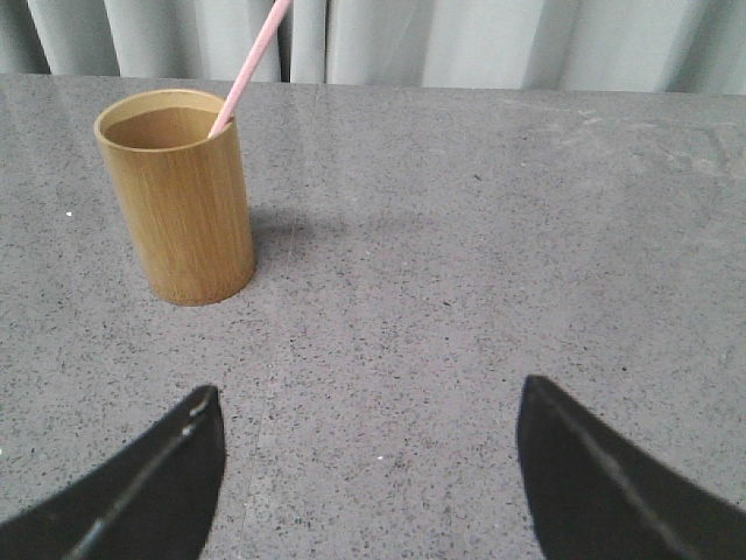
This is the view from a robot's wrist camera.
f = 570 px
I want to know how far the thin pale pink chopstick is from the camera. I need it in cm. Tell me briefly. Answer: I'd say 33.0 cm.
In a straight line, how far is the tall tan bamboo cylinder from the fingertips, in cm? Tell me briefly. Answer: About 26.2 cm from the tall tan bamboo cylinder.
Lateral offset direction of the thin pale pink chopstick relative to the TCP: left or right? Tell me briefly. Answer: The thin pale pink chopstick? left.
